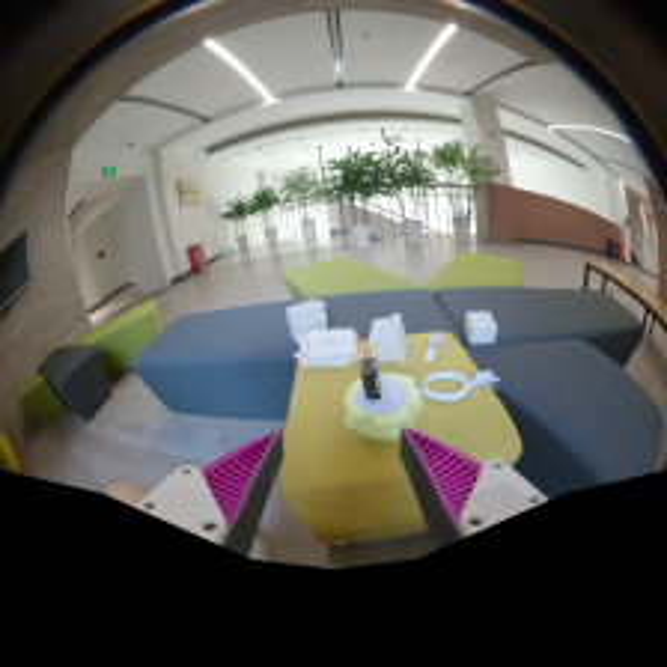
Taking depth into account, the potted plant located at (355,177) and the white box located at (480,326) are 351.6cm apart.
